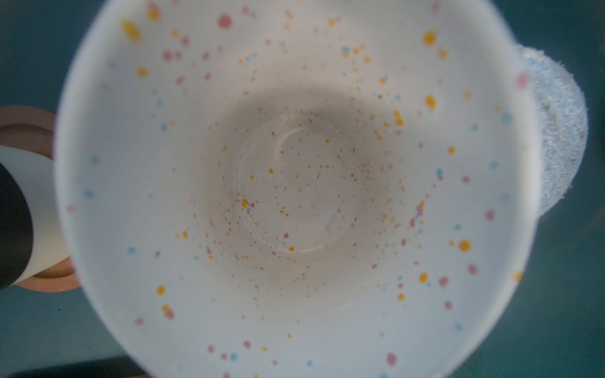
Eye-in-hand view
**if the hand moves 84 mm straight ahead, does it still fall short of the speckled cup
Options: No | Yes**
No

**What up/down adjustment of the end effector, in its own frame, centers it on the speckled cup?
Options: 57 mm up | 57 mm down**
57 mm up

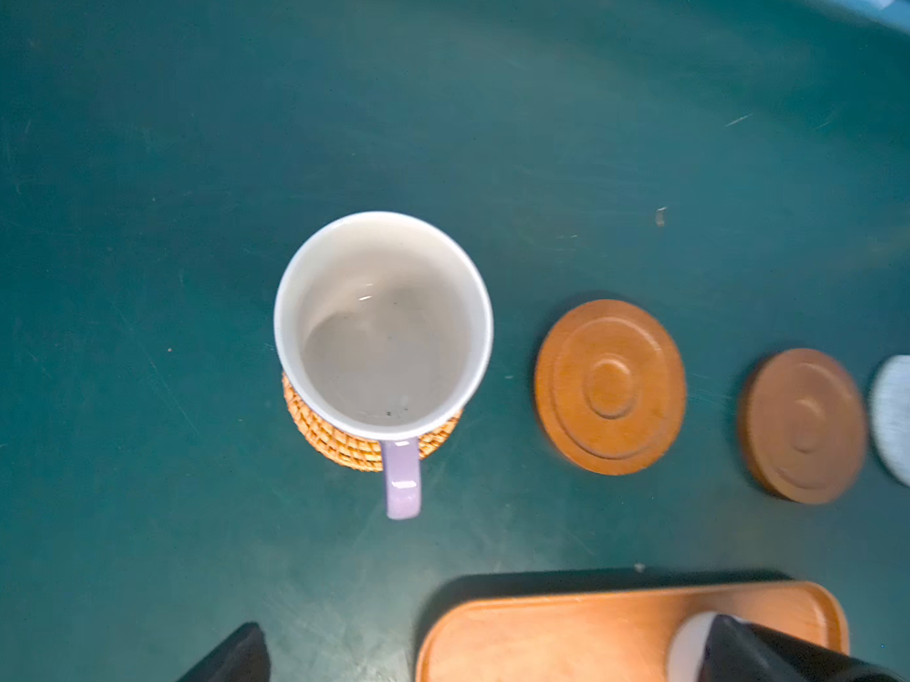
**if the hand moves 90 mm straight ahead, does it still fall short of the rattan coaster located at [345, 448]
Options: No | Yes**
Yes

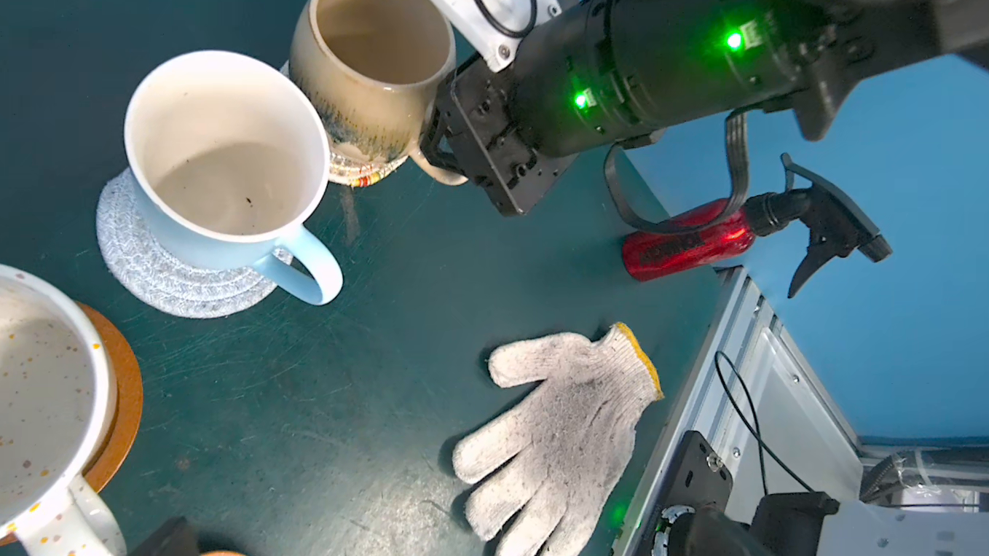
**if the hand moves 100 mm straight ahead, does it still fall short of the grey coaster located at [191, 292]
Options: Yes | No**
Yes

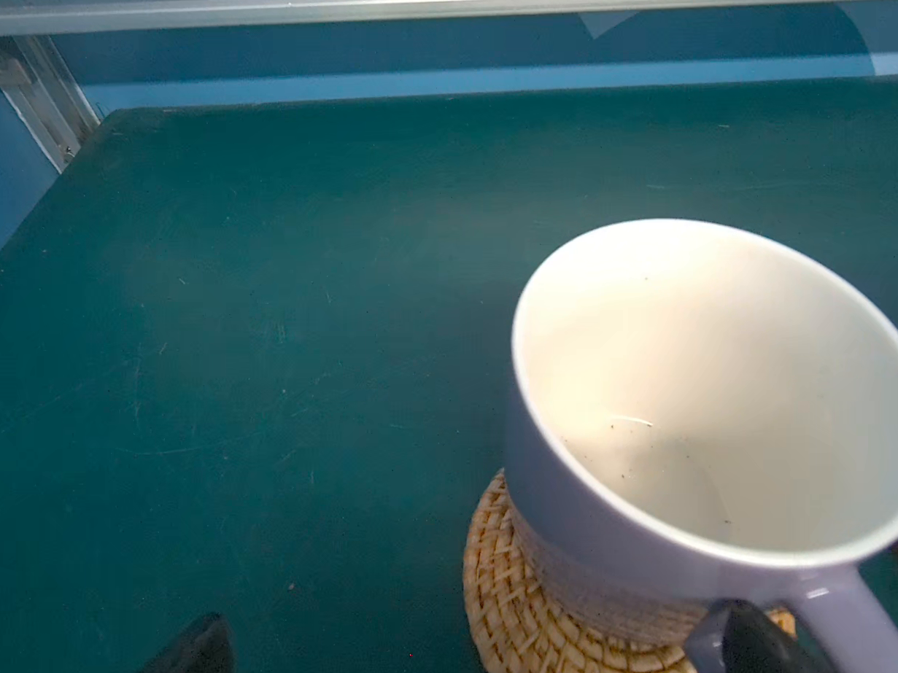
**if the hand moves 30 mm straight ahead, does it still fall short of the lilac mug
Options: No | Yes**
Yes

